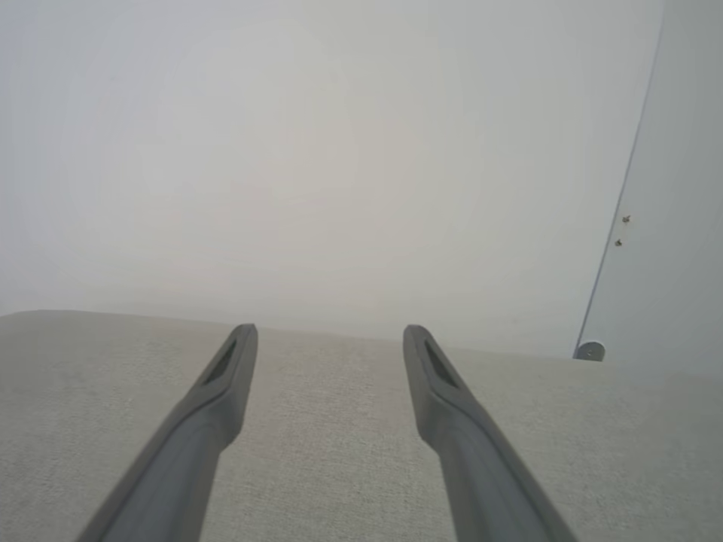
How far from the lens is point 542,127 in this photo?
1.692 ft

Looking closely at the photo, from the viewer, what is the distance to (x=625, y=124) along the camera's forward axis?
50.3 centimetres

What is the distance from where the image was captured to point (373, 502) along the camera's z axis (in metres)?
0.26

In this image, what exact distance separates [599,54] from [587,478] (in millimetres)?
474

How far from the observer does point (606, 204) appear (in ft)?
1.80

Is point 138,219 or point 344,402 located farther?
point 138,219

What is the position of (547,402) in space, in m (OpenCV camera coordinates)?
(0.173, 0.123, 0.365)

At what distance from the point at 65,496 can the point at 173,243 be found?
438mm

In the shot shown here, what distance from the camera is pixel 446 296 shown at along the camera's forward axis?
618mm

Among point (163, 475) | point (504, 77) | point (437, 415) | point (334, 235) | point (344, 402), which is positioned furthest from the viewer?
point (334, 235)

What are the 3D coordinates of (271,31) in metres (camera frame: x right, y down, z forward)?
(-0.120, -0.323, 0.487)

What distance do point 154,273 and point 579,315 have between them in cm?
71.4

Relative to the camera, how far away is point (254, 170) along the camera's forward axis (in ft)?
1.84

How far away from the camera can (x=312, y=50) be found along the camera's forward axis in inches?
19.47

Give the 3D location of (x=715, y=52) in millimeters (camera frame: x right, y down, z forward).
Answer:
(430, -267, 466)

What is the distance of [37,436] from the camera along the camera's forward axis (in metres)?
0.29

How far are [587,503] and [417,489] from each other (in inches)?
4.56

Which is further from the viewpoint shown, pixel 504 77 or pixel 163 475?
pixel 504 77

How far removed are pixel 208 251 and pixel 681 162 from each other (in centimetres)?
70.2

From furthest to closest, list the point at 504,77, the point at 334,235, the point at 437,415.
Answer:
the point at 334,235, the point at 504,77, the point at 437,415

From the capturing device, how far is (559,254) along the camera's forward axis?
1.915 ft

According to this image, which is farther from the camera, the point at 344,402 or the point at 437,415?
the point at 344,402

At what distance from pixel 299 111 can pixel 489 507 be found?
54.7 cm
